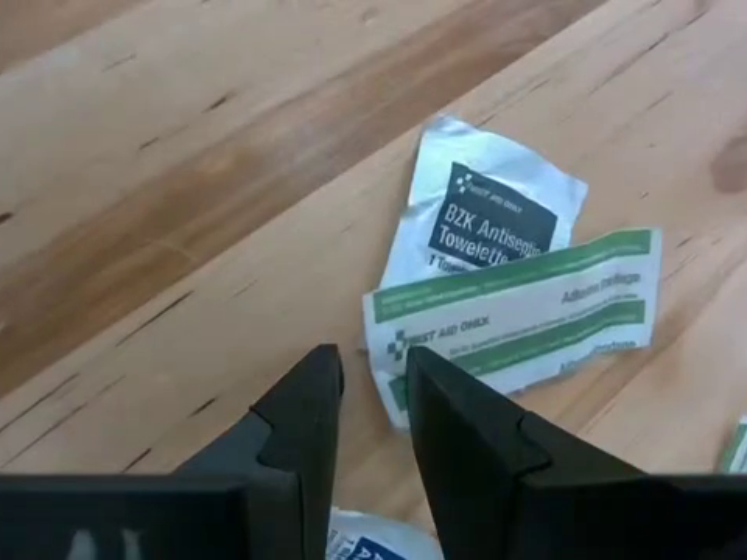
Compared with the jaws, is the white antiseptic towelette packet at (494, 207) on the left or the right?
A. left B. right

B

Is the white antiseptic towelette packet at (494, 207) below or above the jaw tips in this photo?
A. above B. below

A

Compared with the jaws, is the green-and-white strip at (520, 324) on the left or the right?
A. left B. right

B

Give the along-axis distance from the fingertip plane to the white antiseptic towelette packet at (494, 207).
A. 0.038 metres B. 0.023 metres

B

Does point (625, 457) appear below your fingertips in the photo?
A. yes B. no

A

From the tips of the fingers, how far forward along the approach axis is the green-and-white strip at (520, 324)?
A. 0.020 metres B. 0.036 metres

A

